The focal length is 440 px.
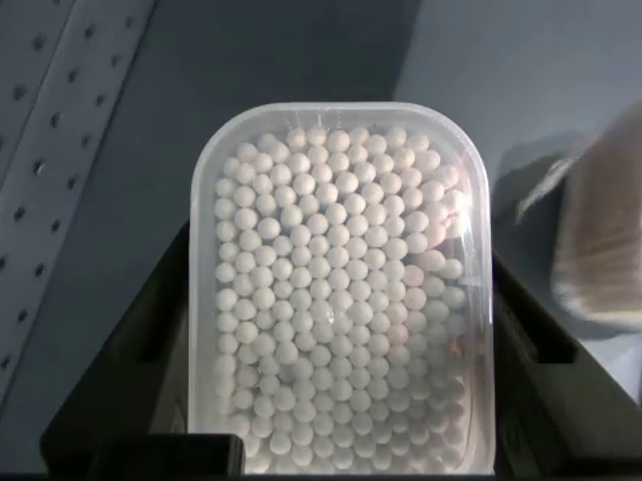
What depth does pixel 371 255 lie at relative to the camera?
0.343 feet

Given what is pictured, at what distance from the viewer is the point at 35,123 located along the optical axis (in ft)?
0.67

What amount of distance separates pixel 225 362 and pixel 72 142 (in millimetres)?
186

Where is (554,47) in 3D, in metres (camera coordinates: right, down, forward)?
(0.119, -0.099, 0.235)

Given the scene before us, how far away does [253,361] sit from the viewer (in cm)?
10.1

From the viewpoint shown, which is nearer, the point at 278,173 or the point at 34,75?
the point at 278,173

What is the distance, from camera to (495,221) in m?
0.22

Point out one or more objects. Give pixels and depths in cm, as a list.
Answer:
- tub (335, 289): 10.3 cm

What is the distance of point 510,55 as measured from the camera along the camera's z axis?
0.24 meters

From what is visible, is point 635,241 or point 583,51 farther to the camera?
point 583,51

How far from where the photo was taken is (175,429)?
8.6 centimetres

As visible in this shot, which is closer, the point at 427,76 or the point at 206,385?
the point at 206,385

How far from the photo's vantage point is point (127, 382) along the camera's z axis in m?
0.08

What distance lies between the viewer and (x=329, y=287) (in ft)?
0.34

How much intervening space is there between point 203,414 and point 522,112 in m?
0.21

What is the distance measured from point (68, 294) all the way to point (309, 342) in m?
0.19

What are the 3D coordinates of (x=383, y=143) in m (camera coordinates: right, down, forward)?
(0.015, -0.023, 0.108)
